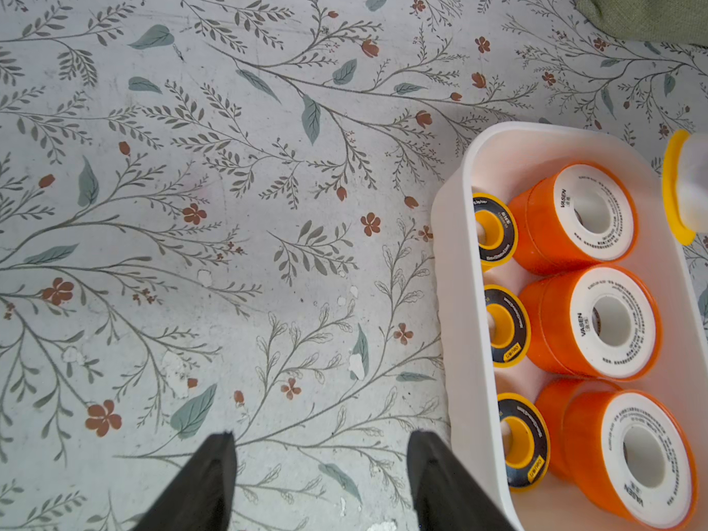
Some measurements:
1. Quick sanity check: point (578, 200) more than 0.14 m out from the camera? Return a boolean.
True
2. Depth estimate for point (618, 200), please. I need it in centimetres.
It's about 26.2 cm away.
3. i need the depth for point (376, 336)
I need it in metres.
Somewhere near 0.244 m.
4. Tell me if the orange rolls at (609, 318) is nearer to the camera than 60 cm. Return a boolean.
True
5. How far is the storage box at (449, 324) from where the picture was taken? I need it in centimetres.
Around 23.6 cm.
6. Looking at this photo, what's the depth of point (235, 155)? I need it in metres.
About 0.240 m.
